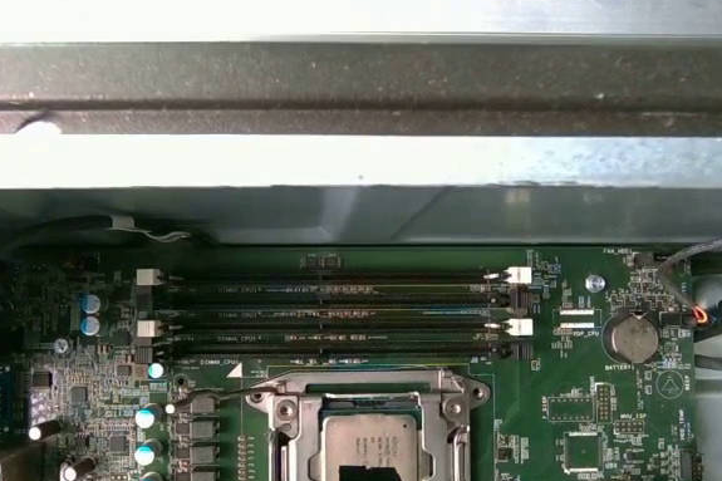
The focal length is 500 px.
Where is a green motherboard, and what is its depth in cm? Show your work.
Pixel: (571, 344)
Opposite edges: (29, 410), (693, 410)
Size in the image = 693 - 29 = 664 px
Real size ≈ 28.6 cm
Depth = focal length × real size / size in the image = 500 × 28.6 / 664 = 21.5 cm
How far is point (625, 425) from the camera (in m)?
0.213
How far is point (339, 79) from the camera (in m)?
0.063
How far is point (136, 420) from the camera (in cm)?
20.1
